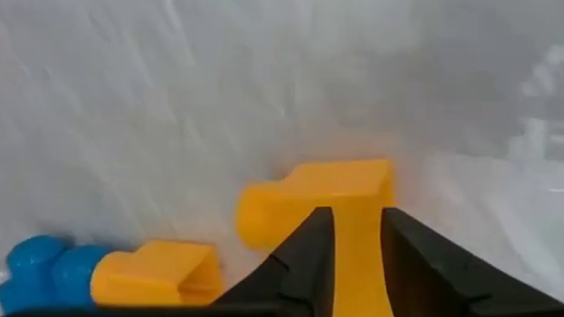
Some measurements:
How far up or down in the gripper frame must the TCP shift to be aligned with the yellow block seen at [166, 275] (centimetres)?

Down by 5.1 centimetres

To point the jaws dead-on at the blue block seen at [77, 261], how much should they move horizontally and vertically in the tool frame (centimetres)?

Left by 13.3 centimetres and down by 6.1 centimetres

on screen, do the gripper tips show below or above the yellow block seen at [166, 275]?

Above

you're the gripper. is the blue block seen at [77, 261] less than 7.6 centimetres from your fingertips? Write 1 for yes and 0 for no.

0

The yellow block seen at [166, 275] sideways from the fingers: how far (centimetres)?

Left by 7.8 centimetres

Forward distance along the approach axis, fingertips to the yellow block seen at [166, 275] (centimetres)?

About 4.6 centimetres

